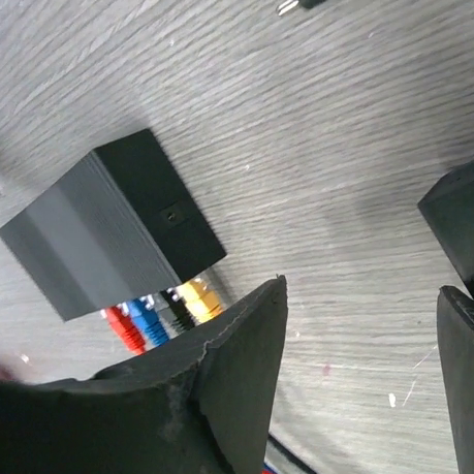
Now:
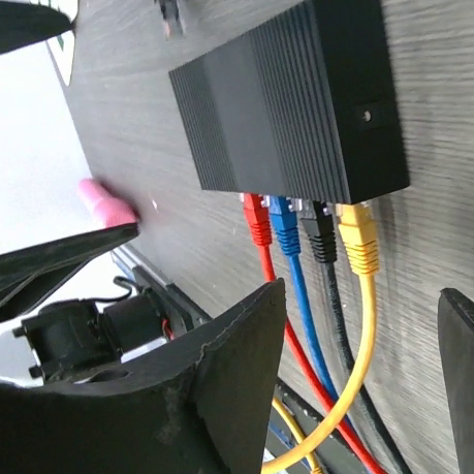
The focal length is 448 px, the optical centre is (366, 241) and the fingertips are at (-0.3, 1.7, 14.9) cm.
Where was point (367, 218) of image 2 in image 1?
[205, 290]
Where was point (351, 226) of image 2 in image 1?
[195, 300]
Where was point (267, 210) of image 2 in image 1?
[129, 316]
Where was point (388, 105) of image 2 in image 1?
[187, 202]
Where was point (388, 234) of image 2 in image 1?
[230, 296]
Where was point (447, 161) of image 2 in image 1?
[242, 228]
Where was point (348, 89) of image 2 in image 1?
[148, 202]
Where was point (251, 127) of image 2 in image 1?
[86, 253]
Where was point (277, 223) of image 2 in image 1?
[141, 324]
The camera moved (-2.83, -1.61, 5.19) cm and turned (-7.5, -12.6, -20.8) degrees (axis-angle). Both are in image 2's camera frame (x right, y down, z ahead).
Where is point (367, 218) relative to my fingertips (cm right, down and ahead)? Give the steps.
Same point in image 1: (205, 290)
Lens distortion: small
With the camera's turn undone = (205, 290) rotated by (7.5, 12.6, 20.8) degrees = (311, 191)
Disparity in x = 311 − 367 = -56 px
Pixels from centre = 311 − 366 = -55 px
Depth = (focal length × move right − pixels from centre × move ahead) ÷ disparity = (448 × (-2.83) − (-55) × 5.19) ÷ (-56) = (-1267.84 − (-285.45)) ÷ (-56) = -982.39 ÷ (-56) = 17.5 cm
Right of the camera = (x − centre x) × depth ÷ focal length = (367 − 366) × 17.5 ÷ 448 = 0.0 cm
Down from the camera = (y − centre y) × depth ÷ focal length = (218 − 241) × 17.5 ÷ 448 = -0.9 cm
From the fingertips = (right, down, depth) − fingertips = (0.0, -0.9, 17.5) − (-0.3, 1.7, 14.9) = (0.3, -2.6, 2.6) cm
Between the fingers? no
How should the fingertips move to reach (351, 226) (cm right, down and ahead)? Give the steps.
Same point in image 1: (195, 300)
Lens distortion: small
With the camera's turn undone = (195, 300) rotated by (7.5, 12.6, 20.8) degrees = (300, 197)
Disparity in x = 300 − 351 = -51 px
Pixels from centre = 300 − 366 = -66 px
Depth = (focal length × move right − pixels from centre × move ahead) ÷ disparity = (448 × (-2.83) − (-66) × 5.19) ÷ (-51) = (-1267.84 − (-342.54)) ÷ (-51) = -925.3 ÷ (-51) = 18.1 cm
Right of the camera = (x − centre x) × depth ÷ focal length = (351 − 366) × 18.1 ÷ 448 = -0.6 cm
Down from the camera = (y − centre y) × depth ÷ focal length = (226 − 241) × 18.1 ÷ 448 = -0.6 cm
From the fingertips = (right, down, depth) − fingertips = (-0.6, -0.6, 18.1) − (-0.3, 1.7, 14.9) = (-0.3, -2.3, 3.2) cm
Between the fingers? no
